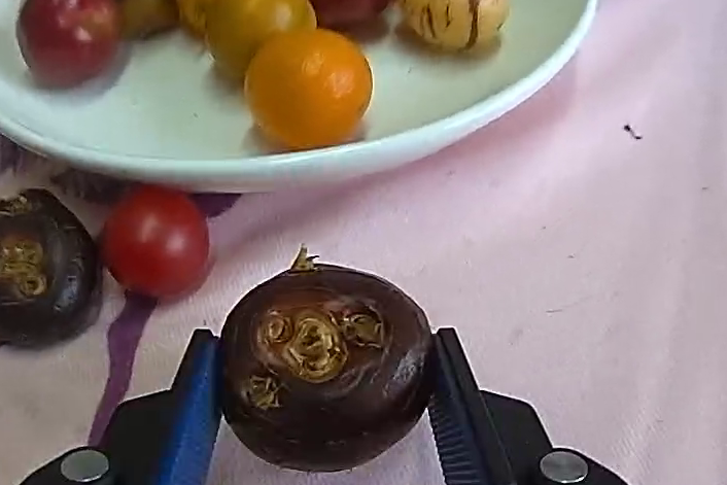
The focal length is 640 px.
If the white plate @ (x=171, y=124) were nudged toward the picture's centre line, which way would it travel, left or right?
Right
Suppose one were moved onto the camera's line of sight to the other, both keeping their distances. Which of the orange @ (x=309, y=82) or the dark fruit @ (x=320, y=347) would do the blocking?
The dark fruit
